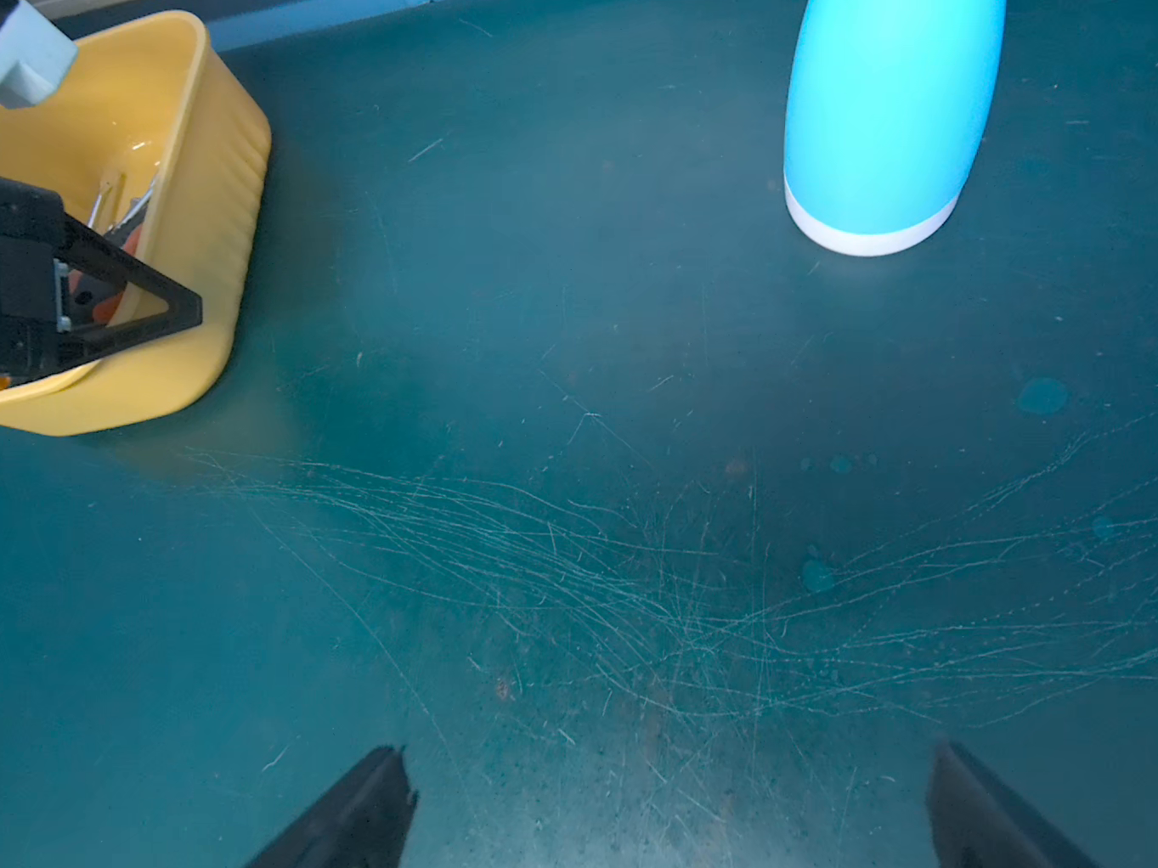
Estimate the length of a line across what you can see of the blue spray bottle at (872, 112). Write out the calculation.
Physical size: about 8.1 cm
Opposite edges: (787, 102), (985, 127)
Size in the image = sqrt((985 - 787)^2 + (127 - 102)^2) = 200 px
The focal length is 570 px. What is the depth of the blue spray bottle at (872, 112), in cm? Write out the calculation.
Distance = focal length * physical size / size in the image = 570 * 8.1 / 200 = 23.1 cm
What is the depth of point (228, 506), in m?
0.307
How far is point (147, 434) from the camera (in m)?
0.336
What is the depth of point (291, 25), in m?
0.441
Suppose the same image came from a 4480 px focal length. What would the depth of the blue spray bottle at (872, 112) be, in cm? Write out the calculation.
Distance = focal length * physical size / size in the image = 4480 * 8.1 / 200 = 181.4 cm
